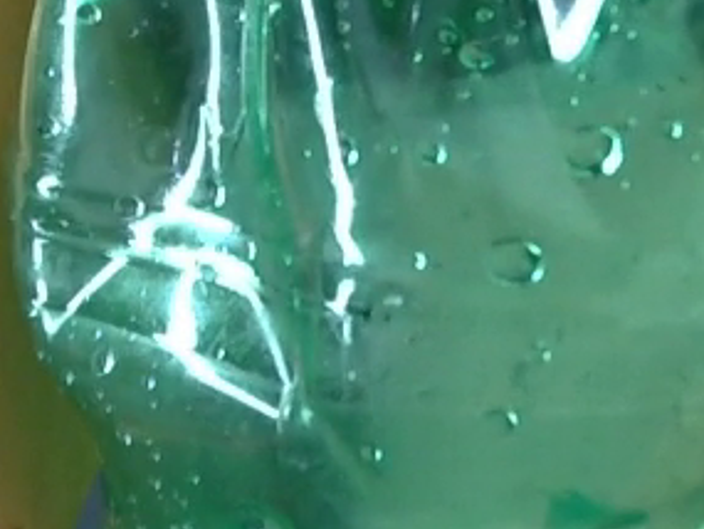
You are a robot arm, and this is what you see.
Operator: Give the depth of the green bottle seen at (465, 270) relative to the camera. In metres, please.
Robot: 0.055 metres
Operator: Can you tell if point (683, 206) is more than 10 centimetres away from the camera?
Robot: nope
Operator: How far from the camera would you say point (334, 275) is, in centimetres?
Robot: 5.7 centimetres
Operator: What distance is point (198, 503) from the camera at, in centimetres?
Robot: 6.3 centimetres
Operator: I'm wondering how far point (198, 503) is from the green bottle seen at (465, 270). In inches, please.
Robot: 0.9 inches
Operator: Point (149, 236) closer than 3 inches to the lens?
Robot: yep
